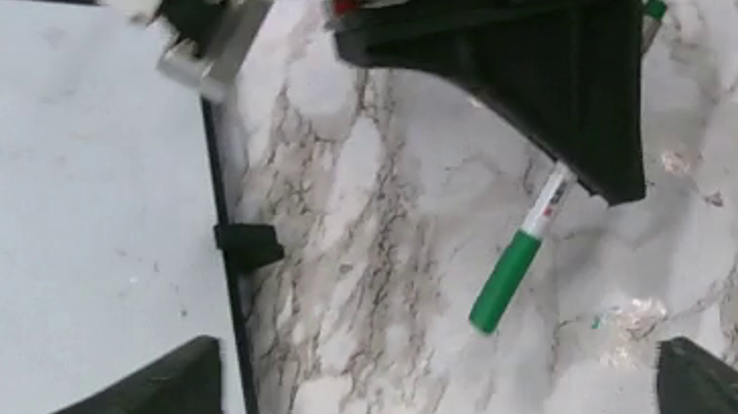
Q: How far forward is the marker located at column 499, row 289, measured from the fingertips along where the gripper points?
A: 10.4 centimetres.
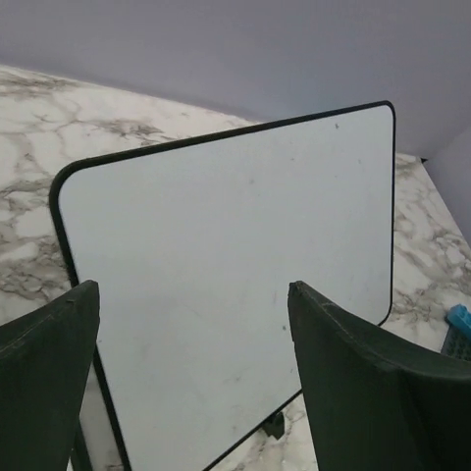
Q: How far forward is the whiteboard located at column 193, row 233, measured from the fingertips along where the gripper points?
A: 11.5 centimetres.
